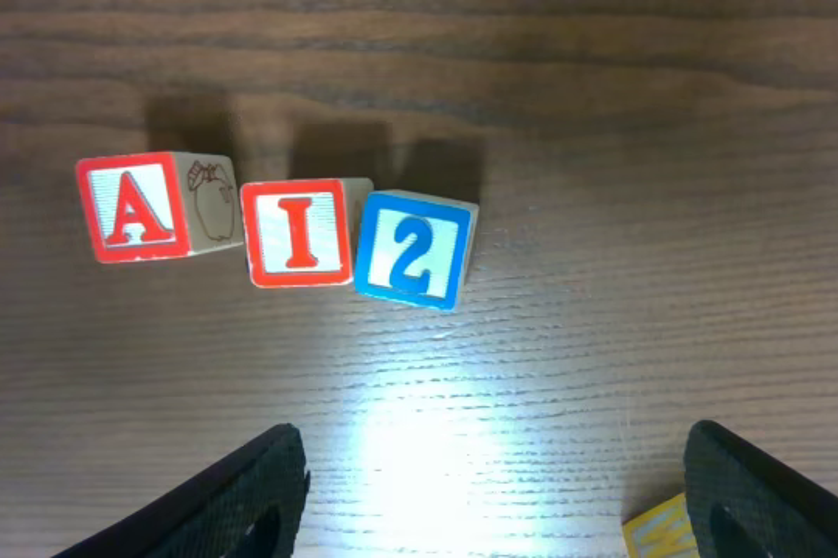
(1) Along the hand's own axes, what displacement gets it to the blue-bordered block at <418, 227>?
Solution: Left: 19 mm; up: 26 mm; forward: 59 mm
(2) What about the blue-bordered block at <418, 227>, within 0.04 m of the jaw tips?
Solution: Nope
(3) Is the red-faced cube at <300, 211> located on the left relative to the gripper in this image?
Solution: Yep
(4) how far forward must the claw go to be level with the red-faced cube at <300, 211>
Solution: 62 mm
